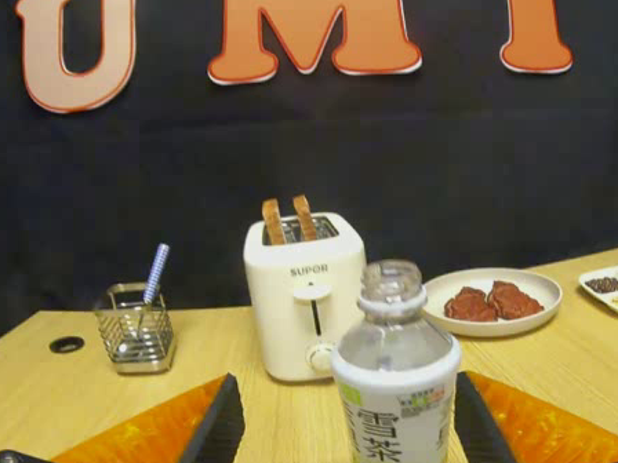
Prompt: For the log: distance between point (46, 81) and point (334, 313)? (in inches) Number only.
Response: 27.1

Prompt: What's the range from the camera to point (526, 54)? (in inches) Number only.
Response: 26.4

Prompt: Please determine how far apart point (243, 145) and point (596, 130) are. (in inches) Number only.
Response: 25.4

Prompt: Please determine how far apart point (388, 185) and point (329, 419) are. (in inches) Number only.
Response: 18.1

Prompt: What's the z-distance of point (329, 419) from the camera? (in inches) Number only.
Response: 13.3

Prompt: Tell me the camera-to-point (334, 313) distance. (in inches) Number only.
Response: 16.0

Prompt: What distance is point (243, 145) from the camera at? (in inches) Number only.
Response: 27.2

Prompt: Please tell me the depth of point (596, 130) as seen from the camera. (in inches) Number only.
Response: 27.7

